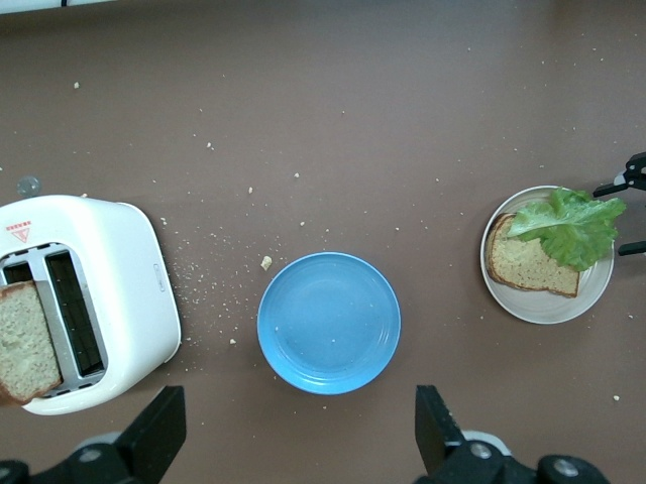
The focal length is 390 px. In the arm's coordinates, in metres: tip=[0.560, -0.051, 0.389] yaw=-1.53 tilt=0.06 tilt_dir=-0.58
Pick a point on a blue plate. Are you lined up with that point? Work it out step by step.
Blue plate: pixel (328, 313)
Going straight down, the gripper lands at: (309, 280)
Error right in the picture ≈ 0.025 m
Error up in the picture ≈ -0.047 m
Picture right, in the arm's axes = (cos(yaw), sin(yaw)) = (cos(-1.53), sin(-1.53)) = (0.041, -0.999)
Picture up, in the arm's axes = (-sin(yaw), cos(yaw)) = (0.999, 0.041)
Move = error right · picture right + error up · picture up = 0.025 · (0.041, -0.999) + (-0.047) · (0.999, 0.041) = (-0.046, -0.027) m
New position = tip + move = (0.560, -0.051) + (-0.046, -0.027) = (0.514, -0.078) m
Distance to move = √((-0.046)² + (-0.027)²) = 0.053 m
Lined up (within 0.02 m)? 0.053 ≥ 0.02, so no
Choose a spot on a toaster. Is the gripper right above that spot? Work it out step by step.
Toaster: pixel (88, 251)
Going straight down, the gripper lands at: (309, 280)
Error right in the picture ≈ -0.219 m
Error up in the picture ≈ 0.054 m
Picture right, in the arm's axes = (cos(yaw), sin(yaw)) = (cos(-1.53), sin(-1.53)) = (0.041, -0.999)
Picture up, in the arm's axes = (-sin(yaw), cos(yaw)) = (0.999, 0.041)
Move = error right · picture right + error up · picture up = -0.219 · (0.041, -0.999) + 0.054 · (0.999, 0.041) = (0.045, 0.221) m
New position = tip + move = (0.560, -0.051) + (0.045, 0.221) = (0.605, 0.170) m
Distance to move = √(0.045² + 0.221²) = 0.226 m
Lined up (within 0.02 m)? 0.226 ≥ 0.02, so no
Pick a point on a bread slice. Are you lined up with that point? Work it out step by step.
Bread slice: pixel (30, 373)
Going straight down, the gripper lands at: (309, 280)
Error right in the picture ≈ -0.259 m
Error up in the picture ≈ -0.057 m
Picture right, in the arm's axes = (cos(yaw), sin(yaw)) = (cos(-1.53), sin(-1.53)) = (0.041, -0.999)
Picture up, in the arm's axes = (-sin(yaw), cos(yaw)) = (0.999, 0.041)
Move = error right · picture right + error up · picture up = -0.259 · (0.041, -0.999) + (-0.057) · (0.999, 0.041) = (-0.068, 0.256) m
New position = tip + move = (0.560, -0.051) + (-0.068, 0.256) = (0.492, 0.205) m
Distance to move = √((-0.068)² + 0.256²) = 0.265 m
Lined up (within 0.02 m)? 0.265 ≥ 0.02, so no
